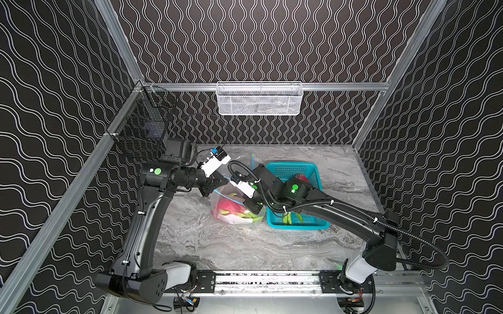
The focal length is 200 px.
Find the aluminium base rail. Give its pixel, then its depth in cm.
(243, 283), 77.1 cm
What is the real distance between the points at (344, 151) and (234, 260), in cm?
88.4
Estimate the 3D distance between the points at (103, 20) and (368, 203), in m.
1.37
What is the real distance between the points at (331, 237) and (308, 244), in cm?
11.2
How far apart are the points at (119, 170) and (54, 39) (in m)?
0.45
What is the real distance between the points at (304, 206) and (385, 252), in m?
0.19
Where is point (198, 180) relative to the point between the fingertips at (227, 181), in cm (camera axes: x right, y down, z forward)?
-6.9, -1.2, -10.6
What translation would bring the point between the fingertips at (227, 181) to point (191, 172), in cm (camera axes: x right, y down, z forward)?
-8.5, -3.7, -11.6
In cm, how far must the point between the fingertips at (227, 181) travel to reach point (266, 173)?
18.9
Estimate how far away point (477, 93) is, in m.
0.57
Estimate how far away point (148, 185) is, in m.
0.43
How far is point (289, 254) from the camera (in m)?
0.83
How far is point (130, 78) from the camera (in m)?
0.88
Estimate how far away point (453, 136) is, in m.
0.64
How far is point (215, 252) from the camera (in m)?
0.84
